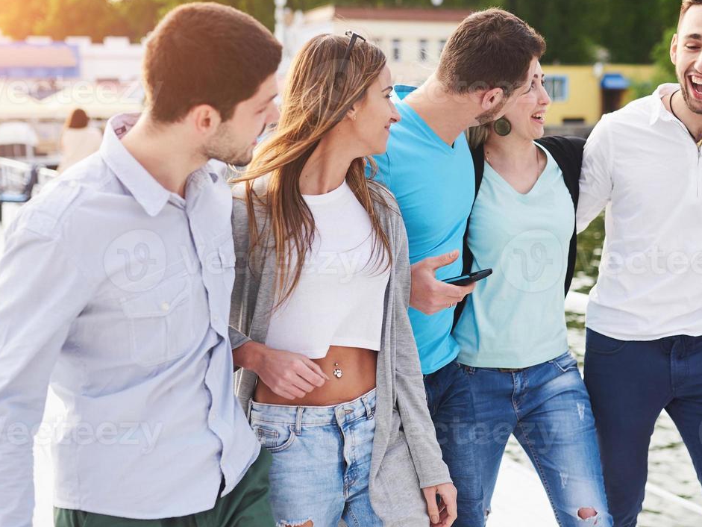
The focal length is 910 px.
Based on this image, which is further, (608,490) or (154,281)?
(608,490)

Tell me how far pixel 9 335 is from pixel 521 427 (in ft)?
4.66

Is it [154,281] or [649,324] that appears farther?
[649,324]

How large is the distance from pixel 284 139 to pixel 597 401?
120 cm

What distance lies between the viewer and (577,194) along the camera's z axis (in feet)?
8.35

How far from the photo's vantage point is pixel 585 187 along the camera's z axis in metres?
2.57

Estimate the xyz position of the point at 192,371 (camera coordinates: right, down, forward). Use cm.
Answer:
(-29, 20, 170)

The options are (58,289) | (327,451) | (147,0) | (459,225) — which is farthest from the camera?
(147,0)

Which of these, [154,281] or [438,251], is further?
[438,251]

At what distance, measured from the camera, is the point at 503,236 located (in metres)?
2.36

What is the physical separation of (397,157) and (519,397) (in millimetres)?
712

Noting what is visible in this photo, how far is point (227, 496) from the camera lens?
1768mm

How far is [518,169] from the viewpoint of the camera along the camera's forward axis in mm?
2445

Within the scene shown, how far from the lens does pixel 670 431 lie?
26.5ft

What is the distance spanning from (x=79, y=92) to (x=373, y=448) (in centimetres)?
2016

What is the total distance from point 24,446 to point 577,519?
1429mm

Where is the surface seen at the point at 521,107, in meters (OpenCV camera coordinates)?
(0.44, -0.41, 2.35)

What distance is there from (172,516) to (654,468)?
619cm

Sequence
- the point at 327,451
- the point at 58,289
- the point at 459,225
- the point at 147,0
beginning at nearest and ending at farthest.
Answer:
the point at 58,289, the point at 327,451, the point at 459,225, the point at 147,0

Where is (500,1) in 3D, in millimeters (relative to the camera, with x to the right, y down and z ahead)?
(7655, -13422, 46448)

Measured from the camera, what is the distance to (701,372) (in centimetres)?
244

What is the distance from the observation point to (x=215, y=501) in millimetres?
1721

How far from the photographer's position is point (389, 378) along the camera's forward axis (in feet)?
6.60
